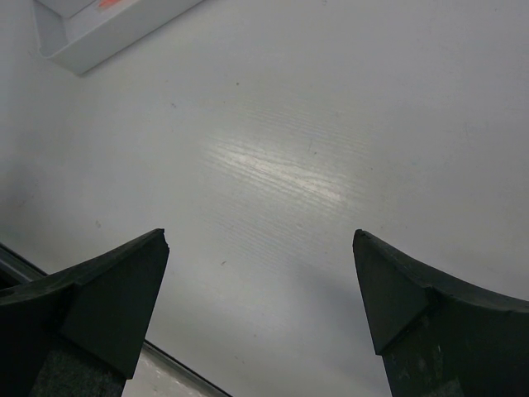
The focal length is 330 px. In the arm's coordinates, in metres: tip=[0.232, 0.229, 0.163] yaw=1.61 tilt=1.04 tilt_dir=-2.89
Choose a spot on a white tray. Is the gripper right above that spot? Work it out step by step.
White tray: at (78, 41)
Spot straight below the gripper: (323, 239)
Error right in the picture: about -0.254 m
Error up in the picture: about 0.212 m
Picture right, in the arm's axes = (cos(yaw), sin(yaw)) = (cos(1.61), sin(1.61)) = (-0.039, 0.999)
Picture up, in the arm's axes = (-sin(yaw), cos(yaw)) = (-0.999, -0.039)
Move = error right * picture right + error up * picture up = -0.254 * (-0.039, 0.999) + 0.212 * (-0.999, -0.039) = (-0.202, -0.262) m
Goal = tip + move = (0.232, 0.229) + (-0.202, -0.262) = (0.030, -0.033) m
Length of the move = sqrt((-0.202)^2 + (-0.262)^2) = 0.331 m
Lined up (within 0.02 m)? 0.331 >= 0.02, so no
